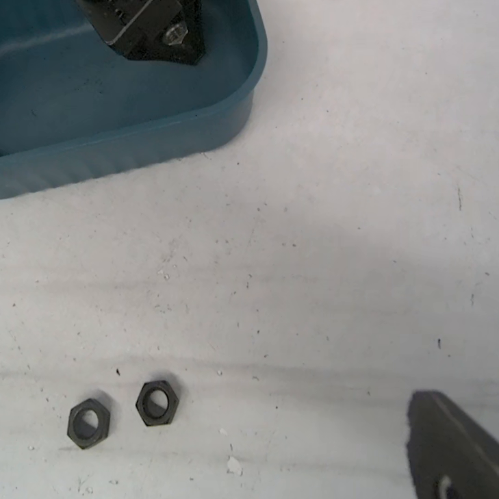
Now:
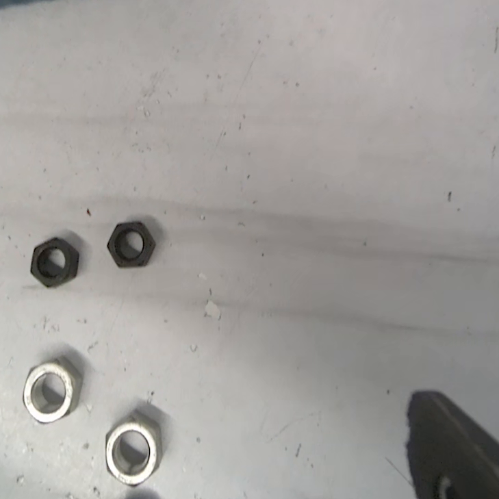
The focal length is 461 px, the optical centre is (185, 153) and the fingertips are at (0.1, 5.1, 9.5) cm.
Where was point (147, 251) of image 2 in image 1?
[171, 408]
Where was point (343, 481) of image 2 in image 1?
out of view
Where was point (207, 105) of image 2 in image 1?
[218, 267]
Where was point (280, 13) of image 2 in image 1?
[275, 184]
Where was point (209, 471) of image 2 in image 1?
out of view
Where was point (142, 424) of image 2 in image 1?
out of view
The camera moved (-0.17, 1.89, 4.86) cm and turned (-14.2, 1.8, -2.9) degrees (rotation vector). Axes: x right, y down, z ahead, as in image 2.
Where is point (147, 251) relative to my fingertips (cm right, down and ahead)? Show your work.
Match in image 1: (171, 408)
Lens distortion: small, but non-square pixels can throw off triangulation
Depth by eye ≈ 22.3 cm
Right of the camera ≈ -1.8 cm
Down from the camera ≈ 4.4 cm
From the fingertips = (right, down, depth) − fingertips = (-1.8, 4.4, 22.3) − (0.1, 5.1, 9.5) = (-1.9, -0.7, 12.8) cm
If I closed now, would that point be between the fingertips? no
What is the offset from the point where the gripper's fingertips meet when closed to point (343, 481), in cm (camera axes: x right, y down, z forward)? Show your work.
Match in image 1: out of view, so can't triangulate
Depth by eye ≈ 20.0 cm
Right of the camera ≈ 6.9 cm
Down from the camera ≈ 13.3 cm
From the fingertips = (right, down, depth) − fingertips = (6.9, 13.3, 20.0) − (0.1, 5.1, 9.5) = (6.8, 8.2, 10.5) cm
If I closed now, would that point be between the fingertips? no
